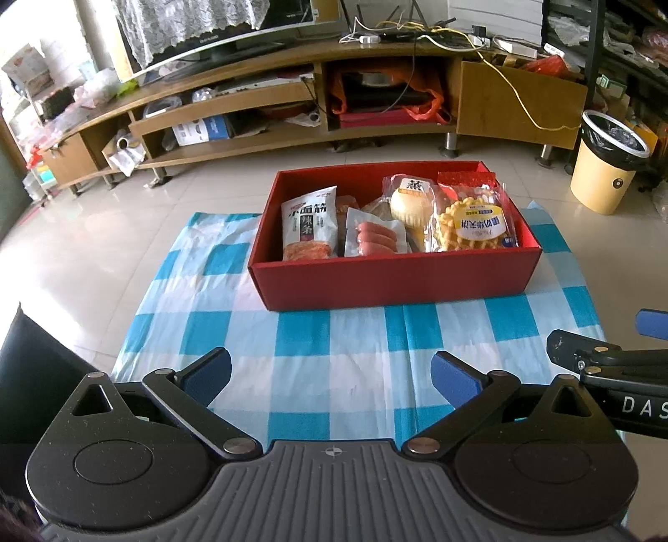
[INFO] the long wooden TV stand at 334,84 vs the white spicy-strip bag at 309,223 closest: white spicy-strip bag
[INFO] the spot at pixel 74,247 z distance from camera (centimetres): 98
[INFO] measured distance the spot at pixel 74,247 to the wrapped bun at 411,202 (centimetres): 134
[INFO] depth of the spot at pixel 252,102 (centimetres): 79
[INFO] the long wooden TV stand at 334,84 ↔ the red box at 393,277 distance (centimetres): 77
